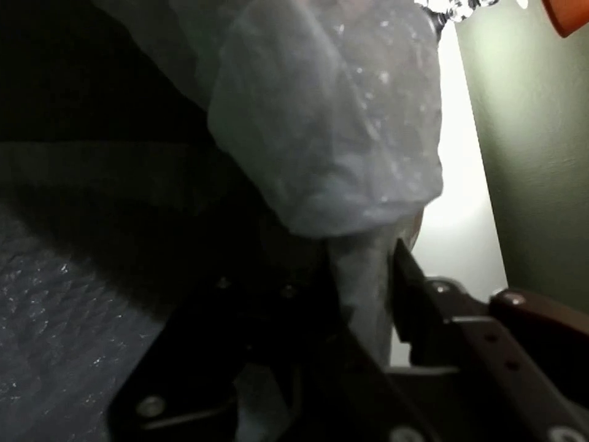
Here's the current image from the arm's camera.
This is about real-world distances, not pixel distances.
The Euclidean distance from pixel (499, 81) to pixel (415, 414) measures 84.7 centimetres.
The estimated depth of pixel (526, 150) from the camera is 79.9 centimetres.
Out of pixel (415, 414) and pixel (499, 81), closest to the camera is pixel (415, 414).
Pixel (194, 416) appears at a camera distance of 8.5 centimetres.
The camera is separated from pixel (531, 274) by 84.6 centimetres.
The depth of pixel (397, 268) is 14.5 centimetres.
